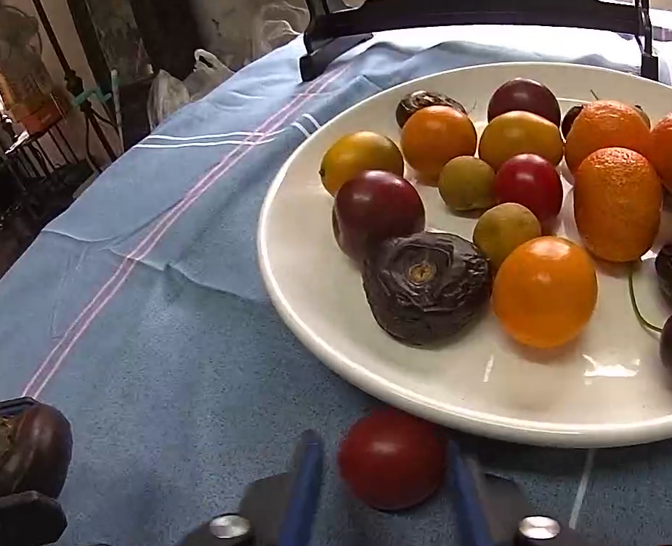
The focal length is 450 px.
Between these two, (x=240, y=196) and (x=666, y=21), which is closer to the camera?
(x=240, y=196)

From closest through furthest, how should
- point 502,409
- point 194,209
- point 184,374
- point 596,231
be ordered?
point 502,409
point 596,231
point 184,374
point 194,209

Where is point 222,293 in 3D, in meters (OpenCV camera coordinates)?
(-0.057, 0.009, 0.219)

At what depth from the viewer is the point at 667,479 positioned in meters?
0.098

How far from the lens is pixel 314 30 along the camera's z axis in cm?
45.6

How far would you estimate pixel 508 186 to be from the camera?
172mm

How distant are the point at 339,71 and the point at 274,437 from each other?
0.385 meters

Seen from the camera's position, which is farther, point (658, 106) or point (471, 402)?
point (658, 106)

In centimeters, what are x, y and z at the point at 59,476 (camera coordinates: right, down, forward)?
(-7.9, 5.3, 9.8)

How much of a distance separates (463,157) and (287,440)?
5.61 inches

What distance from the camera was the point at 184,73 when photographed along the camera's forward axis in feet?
4.785

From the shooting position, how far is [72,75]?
1.729 metres

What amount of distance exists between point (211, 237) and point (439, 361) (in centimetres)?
15.6

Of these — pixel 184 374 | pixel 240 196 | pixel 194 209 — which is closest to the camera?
pixel 184 374

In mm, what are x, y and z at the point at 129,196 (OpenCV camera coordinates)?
(-177, -69, 353)

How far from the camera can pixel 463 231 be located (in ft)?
0.638

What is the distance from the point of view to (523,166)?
0.169 m

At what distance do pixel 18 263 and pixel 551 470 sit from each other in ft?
1.445

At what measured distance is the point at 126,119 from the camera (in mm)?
1602

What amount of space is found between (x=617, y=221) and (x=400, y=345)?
0.092m

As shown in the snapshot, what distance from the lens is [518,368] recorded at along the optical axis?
13.8 cm

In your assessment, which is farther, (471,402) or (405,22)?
(405,22)
